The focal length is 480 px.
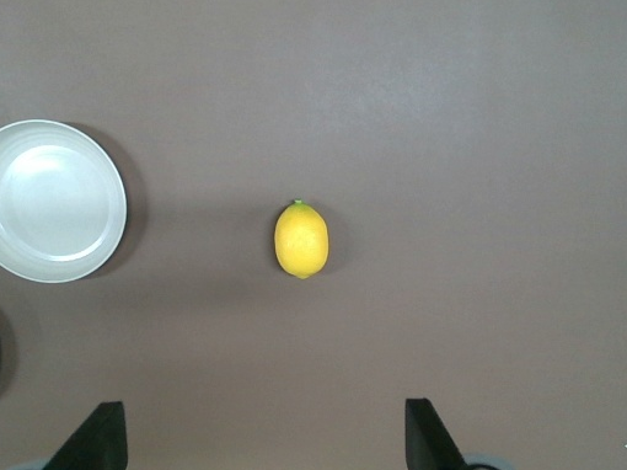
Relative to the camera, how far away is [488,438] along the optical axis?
65.9cm

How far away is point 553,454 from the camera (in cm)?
66.6

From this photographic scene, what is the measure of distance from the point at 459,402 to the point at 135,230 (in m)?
0.484

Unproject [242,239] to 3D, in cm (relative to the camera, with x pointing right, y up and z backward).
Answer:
(-8.9, -0.5, -59.9)

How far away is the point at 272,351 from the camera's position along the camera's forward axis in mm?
629

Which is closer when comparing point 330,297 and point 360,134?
point 360,134

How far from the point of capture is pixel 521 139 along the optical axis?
579mm

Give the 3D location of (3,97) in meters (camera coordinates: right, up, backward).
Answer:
(-0.376, 0.166, -0.559)

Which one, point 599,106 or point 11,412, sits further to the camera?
point 11,412

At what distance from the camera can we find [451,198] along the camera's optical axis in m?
0.592

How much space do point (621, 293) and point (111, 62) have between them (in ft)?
2.291

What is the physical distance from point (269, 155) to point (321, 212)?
94mm

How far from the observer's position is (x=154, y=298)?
24.10 inches

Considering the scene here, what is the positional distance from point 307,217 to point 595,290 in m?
0.387

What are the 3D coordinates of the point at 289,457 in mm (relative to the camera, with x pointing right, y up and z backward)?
(-34, -309, -661)

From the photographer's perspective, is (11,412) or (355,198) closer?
(355,198)

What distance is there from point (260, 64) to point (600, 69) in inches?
15.77

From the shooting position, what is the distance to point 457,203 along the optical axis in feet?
1.947

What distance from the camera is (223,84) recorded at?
0.561 meters

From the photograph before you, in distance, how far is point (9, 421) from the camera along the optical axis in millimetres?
645

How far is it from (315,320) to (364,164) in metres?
0.210
